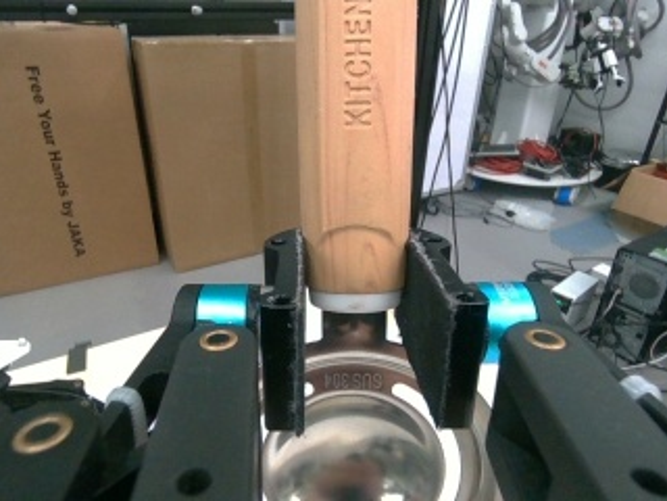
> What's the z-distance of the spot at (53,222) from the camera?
The camera is 66.2 inches from the spot at (53,222).
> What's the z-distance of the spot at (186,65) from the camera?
The camera is 63.7 inches from the spot at (186,65).
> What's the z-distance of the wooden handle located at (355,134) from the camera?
The camera is 3.7 inches from the wooden handle located at (355,134).
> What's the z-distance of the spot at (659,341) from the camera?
The camera is 58.1 inches from the spot at (659,341).
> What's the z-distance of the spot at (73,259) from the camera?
The camera is 70.1 inches from the spot at (73,259).
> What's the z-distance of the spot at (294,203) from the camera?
The camera is 82.3 inches from the spot at (294,203).
